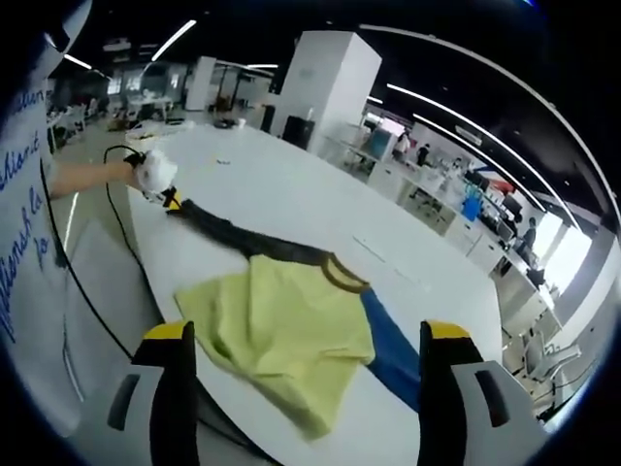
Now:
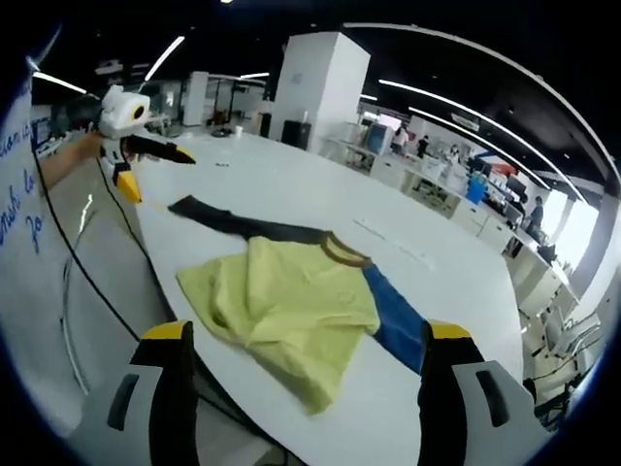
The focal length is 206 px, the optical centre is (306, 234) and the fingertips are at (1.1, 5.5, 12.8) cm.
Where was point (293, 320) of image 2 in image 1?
[294, 352]
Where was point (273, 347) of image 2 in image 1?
[275, 379]
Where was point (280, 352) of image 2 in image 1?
[283, 384]
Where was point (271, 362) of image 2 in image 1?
[273, 393]
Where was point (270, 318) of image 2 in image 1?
[272, 349]
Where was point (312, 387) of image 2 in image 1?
[312, 417]
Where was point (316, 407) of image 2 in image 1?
[316, 433]
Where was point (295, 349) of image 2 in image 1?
[296, 380]
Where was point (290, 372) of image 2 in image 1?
[292, 402]
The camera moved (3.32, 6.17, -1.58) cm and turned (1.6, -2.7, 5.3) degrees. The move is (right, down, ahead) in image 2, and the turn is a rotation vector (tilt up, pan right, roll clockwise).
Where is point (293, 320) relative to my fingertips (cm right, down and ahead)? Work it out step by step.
In image 1: (294, 352)
Lens distortion: too large to triangulate
Depth ~ 29.6 cm
Right of the camera ~ -1.9 cm
Down from the camera ~ 13.3 cm
From the fingertips = (right, down, depth) - fingertips = (-1.9, 13.3, 29.6) - (1.1, 5.5, 12.8) = (-3.0, 7.8, 16.8) cm
Would closing now pinch that exact spot? no
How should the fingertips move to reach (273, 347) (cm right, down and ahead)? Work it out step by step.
In image 1: (275, 379)
Lens distortion: too large to triangulate
Depth ~ 25.0 cm
Right of the camera ~ -4.5 cm
Down from the camera ~ 15.5 cm
From the fingertips = (right, down, depth) - fingertips = (-4.5, 15.5, 25.0) - (1.1, 5.5, 12.8) = (-5.6, 10.0, 12.2) cm
Would closing now pinch that exact spot? no
